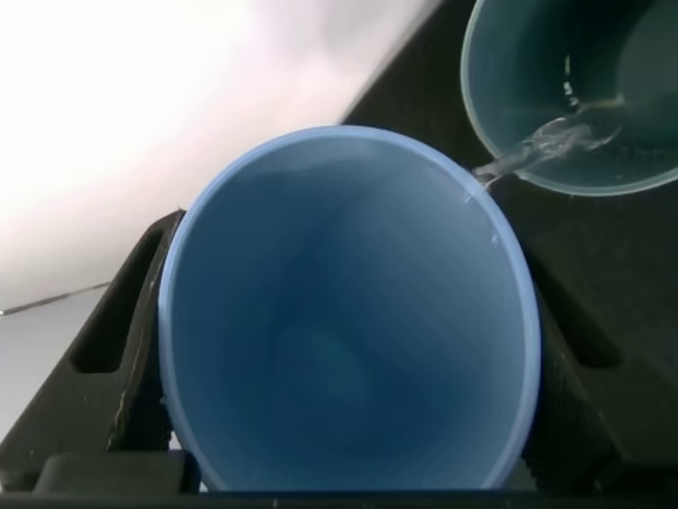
Along the camera's viewing axis, pixel <129, 115> is 21.8 cm out.
Of pixel <38, 224> and pixel <622, 33>, the camera is closer to pixel <622, 33>.
Relative to the camera, pixel <437, 77> sits at a depth of 25.1 cm.
The z-distance from the camera to pixel <201, 85> is 22.3 cm.
In this image, the depth of pixel <608, 68> is roughly 18.7 cm.
From the lens, pixel <574, 248> is about 22.9 cm away.
Straight-line distance, pixel <38, 224> to pixel <129, 115>: 10.0 cm.
Measured point to point, pixel <437, 77> and pixel <622, 33> are 8.8 cm apart.
